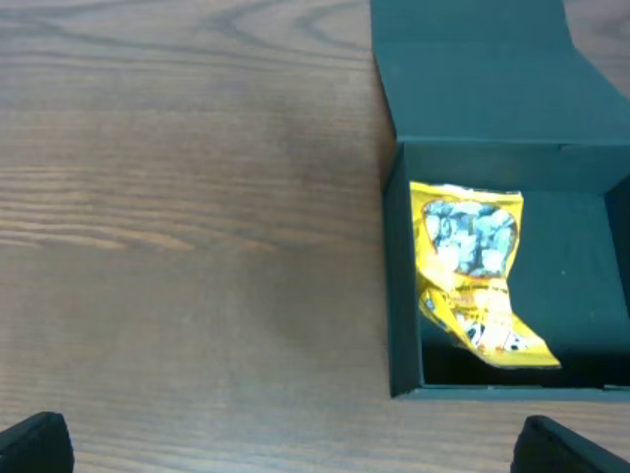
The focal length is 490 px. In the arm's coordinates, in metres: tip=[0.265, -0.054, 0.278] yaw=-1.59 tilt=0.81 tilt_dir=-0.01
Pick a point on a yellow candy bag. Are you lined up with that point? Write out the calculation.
Yellow candy bag: at (466, 217)
Going straight down, the gripper lands at: (287, 445)
Offset right in the image ~ 0.140 m
Offset up in the image ~ 0.172 m
Image right, in the arm's axes = (cos(yaw), sin(yaw)) = (cos(-1.59), sin(-1.59)) = (-0.019, -1.000)
Image up, in the arm's axes = (-sin(yaw), cos(yaw)) = (1.000, -0.019)
Move = offset right * image right + offset up * image up = 0.140 * (-0.019, -1.000) + 0.172 * (1.000, -0.019) = (0.169, -0.143) m
New position = tip + move = (0.265, -0.054) + (0.169, -0.143) = (0.434, -0.197) m
Length of the move = sqrt(0.169**2 + (-0.143)**2) = 0.221 m
Lined up (within 0.02 m)? 0.221 >= 0.02, so no
